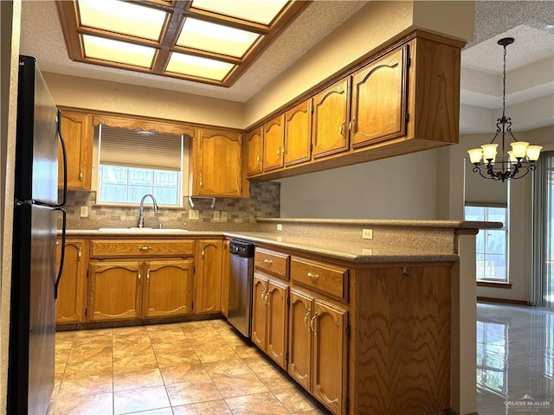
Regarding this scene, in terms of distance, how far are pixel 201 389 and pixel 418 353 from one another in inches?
50.7

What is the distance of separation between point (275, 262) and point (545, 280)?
14.8 feet

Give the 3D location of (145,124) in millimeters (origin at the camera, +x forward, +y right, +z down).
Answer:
(4031, -1404, -894)

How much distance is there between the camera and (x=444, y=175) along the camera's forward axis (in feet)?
18.9

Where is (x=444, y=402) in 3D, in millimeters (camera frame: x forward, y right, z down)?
(1983, 882, 1028)

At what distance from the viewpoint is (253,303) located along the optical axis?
3002mm

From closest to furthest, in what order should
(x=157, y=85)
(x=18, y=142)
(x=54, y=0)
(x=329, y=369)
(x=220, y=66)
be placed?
(x=18, y=142)
(x=329, y=369)
(x=54, y=0)
(x=220, y=66)
(x=157, y=85)

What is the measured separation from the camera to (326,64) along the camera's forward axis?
2.77m

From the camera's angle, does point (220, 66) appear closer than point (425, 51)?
No

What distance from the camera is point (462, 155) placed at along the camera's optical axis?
226 inches

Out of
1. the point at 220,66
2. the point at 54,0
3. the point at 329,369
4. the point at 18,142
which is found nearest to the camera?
the point at 18,142

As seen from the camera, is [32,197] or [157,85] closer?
[32,197]

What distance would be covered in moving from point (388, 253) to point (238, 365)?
1.43 m

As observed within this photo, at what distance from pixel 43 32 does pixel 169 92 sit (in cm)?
143

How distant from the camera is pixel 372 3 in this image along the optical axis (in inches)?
91.0

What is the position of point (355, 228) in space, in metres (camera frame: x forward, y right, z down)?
(2.83, 0.59, 0.16)

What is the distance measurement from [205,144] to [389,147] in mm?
2453

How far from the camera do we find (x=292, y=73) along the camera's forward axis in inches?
130

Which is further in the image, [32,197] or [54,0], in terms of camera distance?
[54,0]

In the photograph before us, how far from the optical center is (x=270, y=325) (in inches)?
104

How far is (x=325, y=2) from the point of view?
2371 millimetres

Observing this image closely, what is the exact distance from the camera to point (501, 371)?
2.68 meters

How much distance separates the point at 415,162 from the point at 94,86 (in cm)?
433
